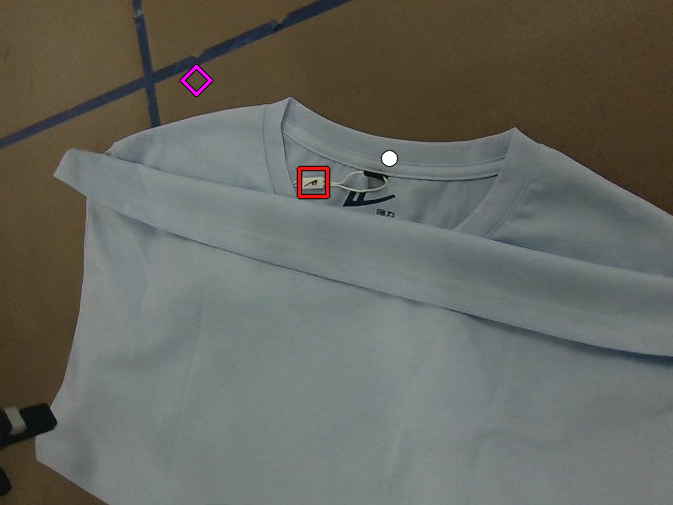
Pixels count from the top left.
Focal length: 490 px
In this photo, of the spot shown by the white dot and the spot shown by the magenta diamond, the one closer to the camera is the spot shown by the white dot.
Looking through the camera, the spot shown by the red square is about 34.8 cm away.
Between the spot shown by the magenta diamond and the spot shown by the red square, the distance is 13.6 cm.
